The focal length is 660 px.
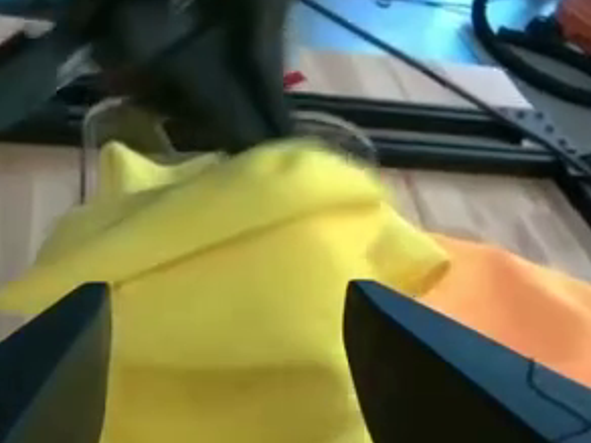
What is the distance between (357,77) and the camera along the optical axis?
25.89 inches

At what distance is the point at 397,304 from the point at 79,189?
1.267ft

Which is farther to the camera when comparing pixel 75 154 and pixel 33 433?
pixel 75 154

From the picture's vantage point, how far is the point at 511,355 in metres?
0.084

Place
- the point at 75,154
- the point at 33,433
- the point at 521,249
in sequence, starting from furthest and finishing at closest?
1. the point at 521,249
2. the point at 75,154
3. the point at 33,433

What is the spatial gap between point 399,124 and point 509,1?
9.172ft

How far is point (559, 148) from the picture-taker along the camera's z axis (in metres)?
0.616

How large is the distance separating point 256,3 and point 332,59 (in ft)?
1.545

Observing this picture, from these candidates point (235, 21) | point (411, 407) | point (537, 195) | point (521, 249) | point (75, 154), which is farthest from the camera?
point (537, 195)

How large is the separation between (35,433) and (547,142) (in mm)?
611

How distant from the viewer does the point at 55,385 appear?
70 mm

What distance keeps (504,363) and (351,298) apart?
32mm

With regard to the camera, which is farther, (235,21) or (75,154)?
(75,154)

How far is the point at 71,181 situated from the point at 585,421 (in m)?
0.429

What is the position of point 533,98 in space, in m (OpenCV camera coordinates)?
(0.842, -0.450, 2.551)

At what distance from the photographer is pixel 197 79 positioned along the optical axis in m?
0.208

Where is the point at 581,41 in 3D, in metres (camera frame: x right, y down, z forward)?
(1.112, -0.716, 2.809)

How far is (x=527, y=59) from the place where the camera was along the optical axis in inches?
108.79

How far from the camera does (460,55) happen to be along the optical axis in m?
2.619

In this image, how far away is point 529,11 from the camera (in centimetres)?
304.7

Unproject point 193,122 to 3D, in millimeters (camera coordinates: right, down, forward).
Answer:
(-35, -34, 224)

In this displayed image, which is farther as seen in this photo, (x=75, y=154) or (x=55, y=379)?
(x=75, y=154)

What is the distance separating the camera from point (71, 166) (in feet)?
1.516
